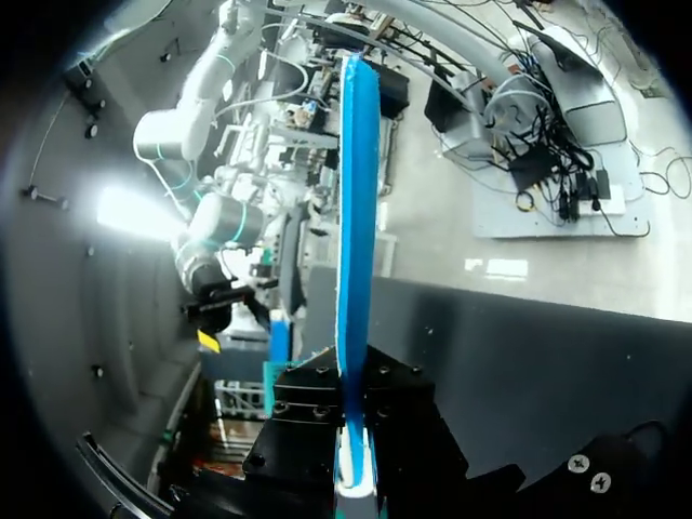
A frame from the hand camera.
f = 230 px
1. In this image, which is closer: the spot at (494, 196) or the insole at pixel (357, 216)? Use a full sentence.
Between the spot at (494, 196) and the insole at pixel (357, 216), the lens is nearest to the insole at pixel (357, 216).
2. In this image, which is closer: the spot at (487, 183) or the spot at (256, 355)? Use a full sentence.
Between the spot at (487, 183) and the spot at (256, 355), the lens is nearest to the spot at (487, 183).
3. In this image, which is closer: the spot at (447, 374) or the spot at (410, 83)? Use a full sentence.
Between the spot at (447, 374) and the spot at (410, 83), the lens is nearest to the spot at (447, 374).
4. In this image, which is closer: the spot at (305, 372) or the spot at (273, 203)? Use a full sentence.
Between the spot at (305, 372) and the spot at (273, 203), the lens is nearest to the spot at (305, 372).
